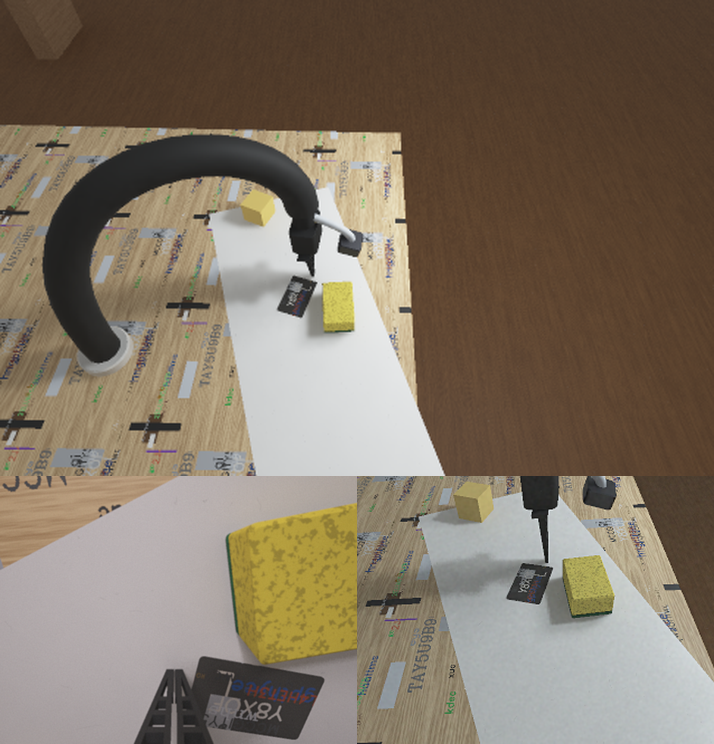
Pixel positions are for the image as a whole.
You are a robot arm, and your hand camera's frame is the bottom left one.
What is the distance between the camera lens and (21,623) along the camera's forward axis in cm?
11.7

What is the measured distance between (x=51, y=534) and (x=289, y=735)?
203mm

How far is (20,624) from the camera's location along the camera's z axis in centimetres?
11.7

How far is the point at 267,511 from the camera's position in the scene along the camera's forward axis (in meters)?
0.102

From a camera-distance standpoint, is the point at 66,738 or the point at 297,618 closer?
the point at 297,618

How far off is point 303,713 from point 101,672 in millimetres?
142

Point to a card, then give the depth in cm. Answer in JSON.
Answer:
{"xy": [254, 697], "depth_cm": 13.2}

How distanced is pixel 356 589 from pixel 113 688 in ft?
0.455

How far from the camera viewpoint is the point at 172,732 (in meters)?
0.141

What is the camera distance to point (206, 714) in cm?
13.6

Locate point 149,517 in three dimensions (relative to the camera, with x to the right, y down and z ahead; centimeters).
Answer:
(-1.5, -4.9, 10.2)

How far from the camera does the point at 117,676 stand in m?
0.128

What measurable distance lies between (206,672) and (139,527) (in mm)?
96

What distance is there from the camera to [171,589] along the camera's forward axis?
0.113 meters

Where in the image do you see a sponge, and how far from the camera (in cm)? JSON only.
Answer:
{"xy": [296, 584], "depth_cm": 7.5}

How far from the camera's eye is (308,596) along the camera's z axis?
76 mm

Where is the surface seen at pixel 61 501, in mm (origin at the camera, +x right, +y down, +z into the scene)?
(-60, -56, 100)

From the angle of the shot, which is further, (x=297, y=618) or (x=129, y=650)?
(x=129, y=650)
